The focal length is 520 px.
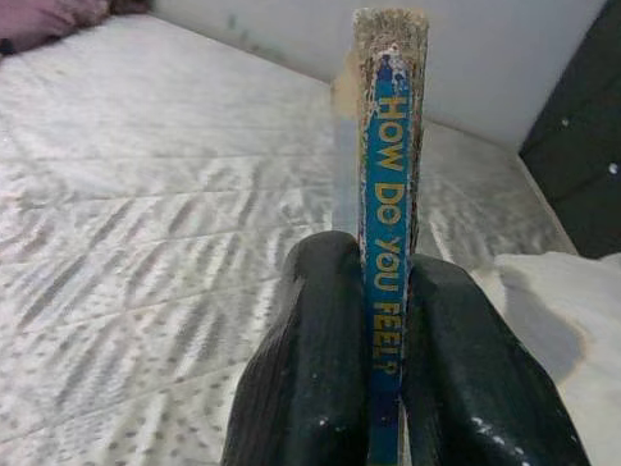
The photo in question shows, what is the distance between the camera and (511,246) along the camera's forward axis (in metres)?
0.950

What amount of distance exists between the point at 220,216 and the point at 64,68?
464 mm

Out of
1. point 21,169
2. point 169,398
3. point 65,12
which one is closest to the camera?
point 169,398

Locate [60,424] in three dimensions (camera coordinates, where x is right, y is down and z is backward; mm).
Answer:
(-199, 153, -431)

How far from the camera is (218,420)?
0.475 meters

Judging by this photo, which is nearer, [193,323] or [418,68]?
[418,68]

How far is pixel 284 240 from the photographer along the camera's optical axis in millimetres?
736

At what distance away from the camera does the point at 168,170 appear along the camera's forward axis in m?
0.787

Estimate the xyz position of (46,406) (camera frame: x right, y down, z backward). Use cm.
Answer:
(-21.4, 14.1, -44.0)

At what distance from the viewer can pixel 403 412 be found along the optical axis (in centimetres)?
9.0

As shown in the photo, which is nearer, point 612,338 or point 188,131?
point 612,338

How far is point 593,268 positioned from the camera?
0.656 meters

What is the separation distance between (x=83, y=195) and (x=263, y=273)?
24.7cm

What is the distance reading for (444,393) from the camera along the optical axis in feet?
0.206

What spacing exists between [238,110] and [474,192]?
20.38 inches

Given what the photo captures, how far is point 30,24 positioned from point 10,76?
0.166 m

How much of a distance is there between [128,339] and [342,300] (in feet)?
1.593

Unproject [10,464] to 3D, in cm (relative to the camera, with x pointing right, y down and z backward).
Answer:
(-21.8, 16.9, -39.8)

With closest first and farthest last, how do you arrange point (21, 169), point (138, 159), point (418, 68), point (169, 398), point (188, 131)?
point (418, 68) < point (169, 398) < point (21, 169) < point (138, 159) < point (188, 131)

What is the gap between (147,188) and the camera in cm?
73.4

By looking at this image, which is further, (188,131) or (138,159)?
(188,131)

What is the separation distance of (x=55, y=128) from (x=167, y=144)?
0.156m

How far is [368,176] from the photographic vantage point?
0.275 feet
